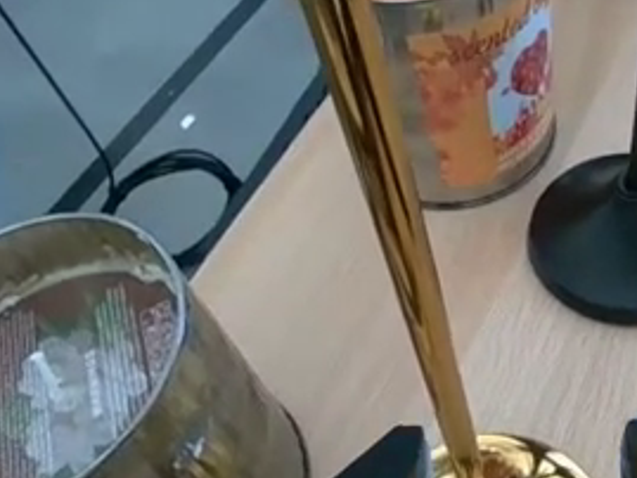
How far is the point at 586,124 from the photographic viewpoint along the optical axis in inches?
11.26

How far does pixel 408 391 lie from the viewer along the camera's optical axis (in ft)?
0.77

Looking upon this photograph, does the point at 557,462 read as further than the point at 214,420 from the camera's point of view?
Yes

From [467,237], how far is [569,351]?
2.29 inches

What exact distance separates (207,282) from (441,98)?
10.7 centimetres

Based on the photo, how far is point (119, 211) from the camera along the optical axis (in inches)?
66.63

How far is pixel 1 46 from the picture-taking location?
238.3cm

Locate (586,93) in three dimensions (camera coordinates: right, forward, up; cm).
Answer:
(10.5, 29.6, 5.8)

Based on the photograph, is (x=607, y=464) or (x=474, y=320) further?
(x=474, y=320)

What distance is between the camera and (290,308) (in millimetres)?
268

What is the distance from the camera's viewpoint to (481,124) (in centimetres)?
24.8

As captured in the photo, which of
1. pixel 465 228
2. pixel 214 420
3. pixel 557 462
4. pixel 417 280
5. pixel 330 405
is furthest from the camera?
pixel 465 228

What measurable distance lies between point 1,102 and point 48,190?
0.41 m

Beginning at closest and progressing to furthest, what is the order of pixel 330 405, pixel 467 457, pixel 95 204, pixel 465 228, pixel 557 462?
1. pixel 467 457
2. pixel 557 462
3. pixel 330 405
4. pixel 465 228
5. pixel 95 204

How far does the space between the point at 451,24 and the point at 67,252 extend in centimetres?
11.9

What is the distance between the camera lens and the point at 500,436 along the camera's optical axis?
0.21 metres

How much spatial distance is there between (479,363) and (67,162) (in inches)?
73.78

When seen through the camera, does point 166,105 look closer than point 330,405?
No

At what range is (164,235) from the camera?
1632mm

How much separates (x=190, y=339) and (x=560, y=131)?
0.18 metres

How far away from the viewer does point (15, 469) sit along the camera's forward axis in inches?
6.95

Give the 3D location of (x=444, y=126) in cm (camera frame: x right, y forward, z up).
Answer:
(4.1, 24.8, 3.6)

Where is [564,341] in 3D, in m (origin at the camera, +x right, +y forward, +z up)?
(0.078, 0.233, -0.032)
